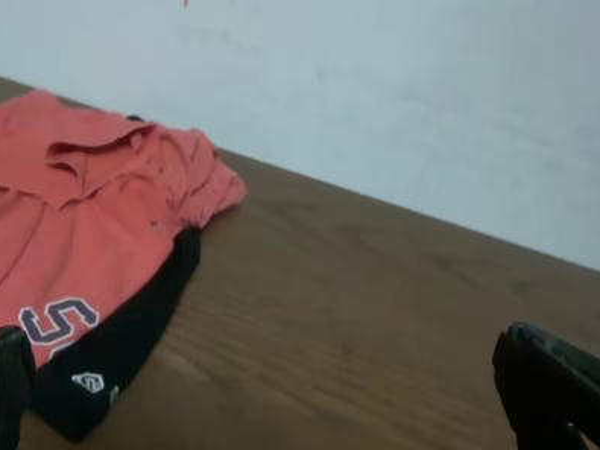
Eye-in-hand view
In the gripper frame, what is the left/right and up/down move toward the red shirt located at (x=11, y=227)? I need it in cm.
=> left by 19 centimetres, down by 12 centimetres
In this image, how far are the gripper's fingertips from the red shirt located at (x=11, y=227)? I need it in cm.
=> 33 centimetres
